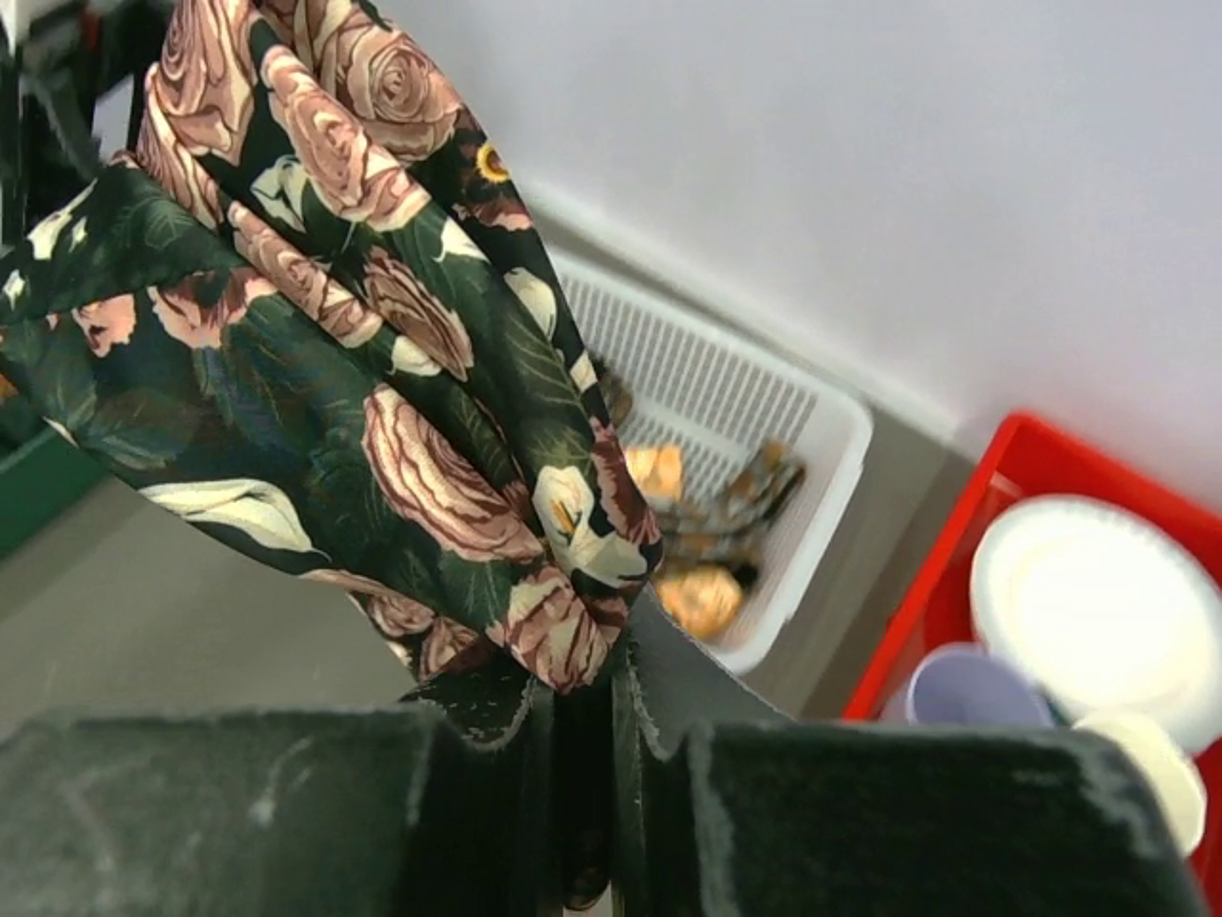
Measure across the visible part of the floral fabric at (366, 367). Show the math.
Real size ≈ 6.1 cm
Opposite edges: (240, 552), (503, 169)
Size in the image = √((503 − 240)² + (552 − 169)²) = 465 px
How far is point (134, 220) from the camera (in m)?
0.090
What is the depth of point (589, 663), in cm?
8.9
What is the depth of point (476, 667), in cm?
9.0
